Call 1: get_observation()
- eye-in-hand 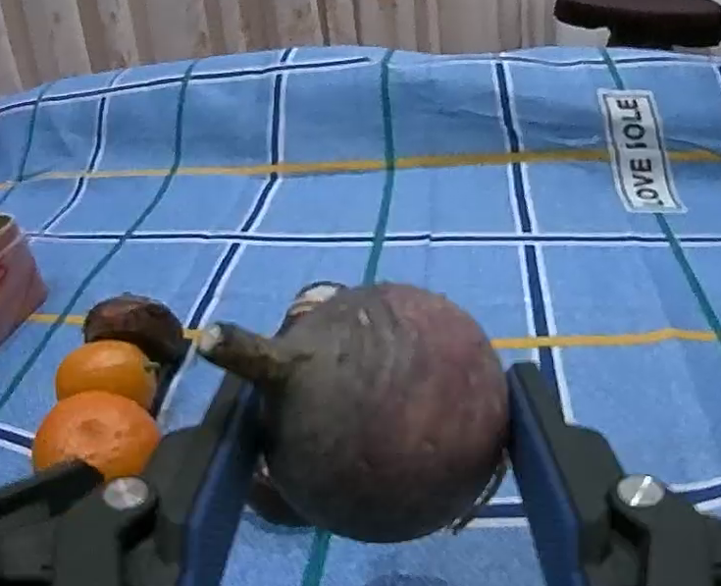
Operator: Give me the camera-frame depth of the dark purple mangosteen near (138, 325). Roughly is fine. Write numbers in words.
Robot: Two hundred thirty-one millimetres
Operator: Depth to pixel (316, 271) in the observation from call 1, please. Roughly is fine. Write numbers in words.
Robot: Two hundred ninety-seven millimetres
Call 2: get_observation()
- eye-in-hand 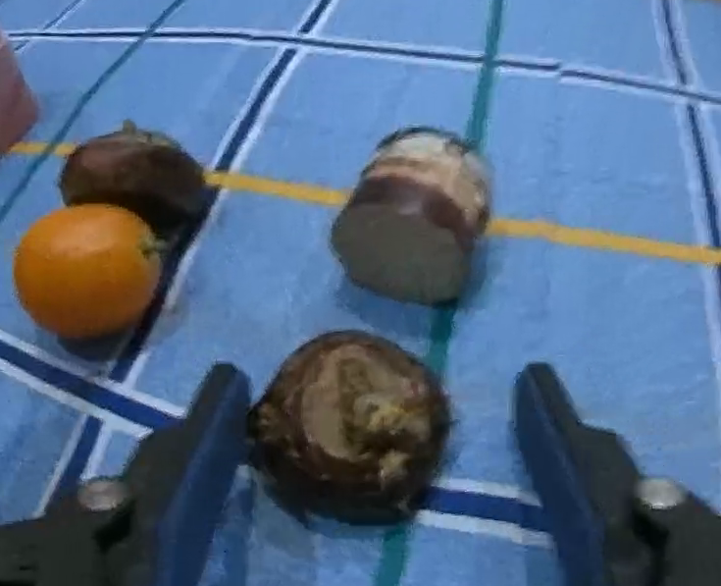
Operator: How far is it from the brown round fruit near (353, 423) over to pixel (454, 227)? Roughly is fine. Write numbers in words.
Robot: Forty-nine millimetres
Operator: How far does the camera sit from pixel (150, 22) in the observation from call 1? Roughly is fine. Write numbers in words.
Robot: One thousand two hundred millimetres
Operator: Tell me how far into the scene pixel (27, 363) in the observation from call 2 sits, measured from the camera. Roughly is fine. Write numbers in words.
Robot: One hundred forty-nine millimetres
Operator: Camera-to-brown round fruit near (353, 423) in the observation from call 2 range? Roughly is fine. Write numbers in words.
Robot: One hundred thirteen millimetres
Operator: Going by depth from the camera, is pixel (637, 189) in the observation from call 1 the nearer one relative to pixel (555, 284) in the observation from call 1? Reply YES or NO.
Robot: NO
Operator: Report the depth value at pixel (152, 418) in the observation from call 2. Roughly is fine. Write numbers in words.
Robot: One hundred thirty-eight millimetres
